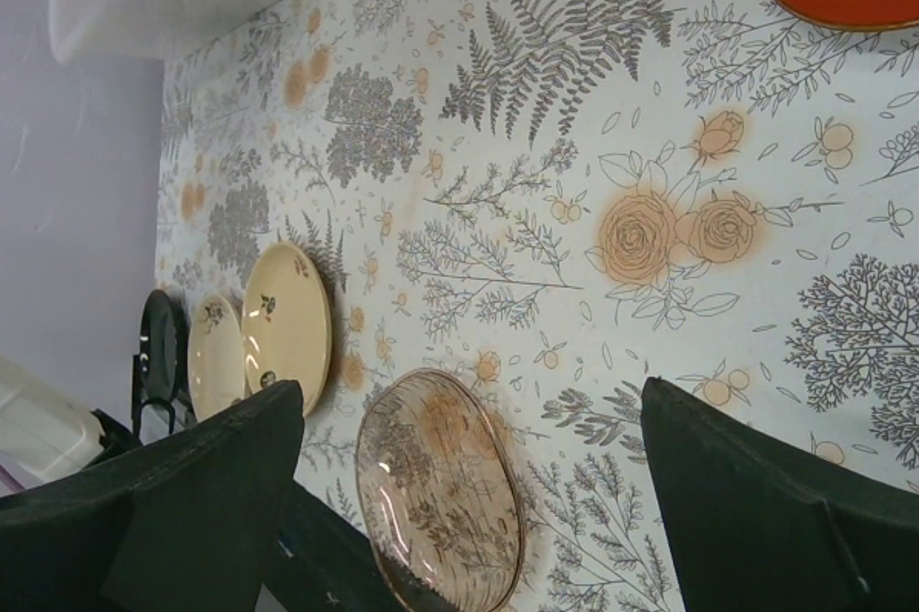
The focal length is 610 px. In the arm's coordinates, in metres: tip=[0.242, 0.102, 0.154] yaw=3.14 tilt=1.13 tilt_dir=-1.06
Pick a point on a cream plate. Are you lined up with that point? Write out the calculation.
Cream plate: at (286, 329)
Spot straight below the gripper: (725, 368)
Error right in the picture ≈ -0.383 m
Error up in the picture ≈ 0.017 m
Picture right, in the arm's axes = (cos(yaw), sin(yaw)) = (cos(3.14), sin(3.14)) = (-1.000, 0.002)
Picture up, in the arm's axes = (-sin(yaw), cos(yaw)) = (-0.002, -1.000)
Move = error right × picture right + error up × picture up = -0.383 × (-1.000, 0.002) + 0.017 × (-0.002, -1.000) = (0.383, -0.018) m
Goal = tip + move = (0.242, 0.102) + (0.383, -0.018) = (0.625, 0.084) m
Distance to move = √(0.383² + (-0.018)²) = 0.383 m
Lined up (within 0.02 m)? 0.383 ≥ 0.02, so no
